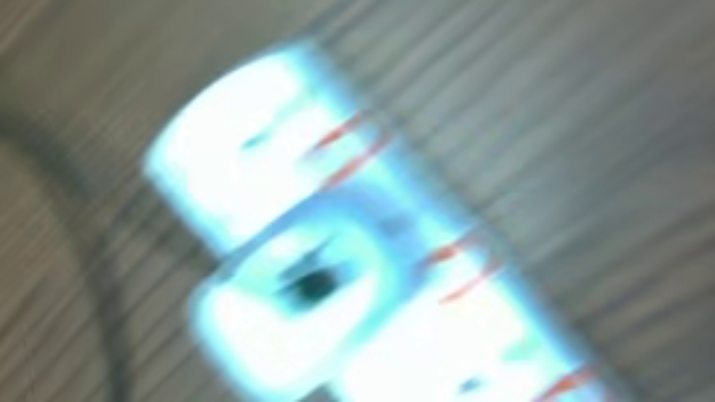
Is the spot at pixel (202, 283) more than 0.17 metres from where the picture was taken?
Yes.
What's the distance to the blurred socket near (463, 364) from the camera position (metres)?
0.280
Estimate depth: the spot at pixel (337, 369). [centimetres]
29.2
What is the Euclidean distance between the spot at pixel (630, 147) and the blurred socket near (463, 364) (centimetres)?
8.8
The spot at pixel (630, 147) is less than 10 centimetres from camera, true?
No.
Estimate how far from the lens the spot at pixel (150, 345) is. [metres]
0.335
